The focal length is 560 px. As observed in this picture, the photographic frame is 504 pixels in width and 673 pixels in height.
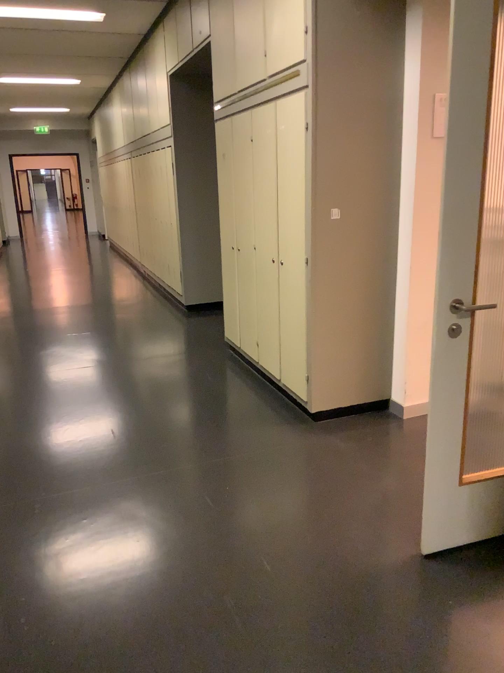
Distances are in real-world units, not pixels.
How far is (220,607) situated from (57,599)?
575 millimetres

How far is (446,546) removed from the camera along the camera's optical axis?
83.9 inches

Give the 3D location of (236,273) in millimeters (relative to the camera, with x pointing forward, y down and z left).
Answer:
(4246, -424, 112)

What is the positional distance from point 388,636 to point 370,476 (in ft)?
3.22

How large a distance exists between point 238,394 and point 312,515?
4.80 feet

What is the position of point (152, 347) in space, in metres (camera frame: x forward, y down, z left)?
(4.84, 0.16, 0.86)

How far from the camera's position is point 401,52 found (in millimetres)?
2916

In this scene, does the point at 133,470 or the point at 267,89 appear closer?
the point at 133,470

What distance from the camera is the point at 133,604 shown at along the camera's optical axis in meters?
1.92

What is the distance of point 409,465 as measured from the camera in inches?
110

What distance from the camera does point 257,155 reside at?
3543 mm

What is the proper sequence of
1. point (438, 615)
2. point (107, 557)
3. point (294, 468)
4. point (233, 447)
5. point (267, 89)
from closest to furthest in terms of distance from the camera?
point (438, 615) → point (107, 557) → point (294, 468) → point (233, 447) → point (267, 89)

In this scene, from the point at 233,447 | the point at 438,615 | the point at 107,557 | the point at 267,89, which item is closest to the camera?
the point at 438,615

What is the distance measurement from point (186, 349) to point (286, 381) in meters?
1.44

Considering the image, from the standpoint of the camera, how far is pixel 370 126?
2967 millimetres

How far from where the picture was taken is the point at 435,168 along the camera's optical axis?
117 inches

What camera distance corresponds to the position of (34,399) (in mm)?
3758

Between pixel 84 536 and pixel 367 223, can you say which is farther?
pixel 367 223

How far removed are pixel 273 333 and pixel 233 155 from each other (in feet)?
4.46

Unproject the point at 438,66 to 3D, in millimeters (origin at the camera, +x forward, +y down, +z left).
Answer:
(2844, -1343, -958)

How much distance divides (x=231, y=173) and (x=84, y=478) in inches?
95.8

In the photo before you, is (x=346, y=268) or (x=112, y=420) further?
(x=112, y=420)

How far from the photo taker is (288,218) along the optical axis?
320 cm
